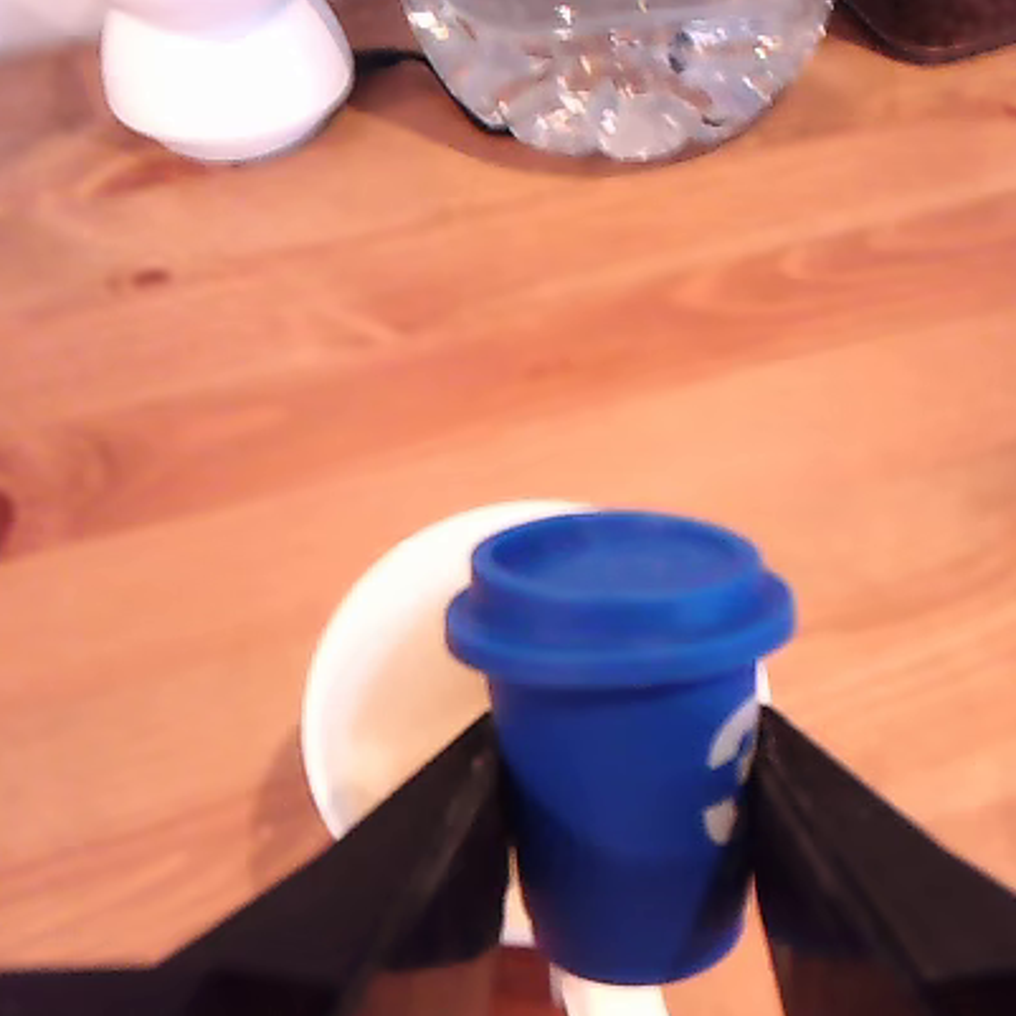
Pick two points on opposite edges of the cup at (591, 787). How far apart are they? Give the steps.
True size ≈ 4.6 cm
Opposite edges: (562, 965), (637, 513)
Size in pixels = √((637 − 562)² + (965 − 513)²) = 458 px
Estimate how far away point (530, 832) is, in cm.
11.3
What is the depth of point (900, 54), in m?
0.435
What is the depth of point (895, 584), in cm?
30.3
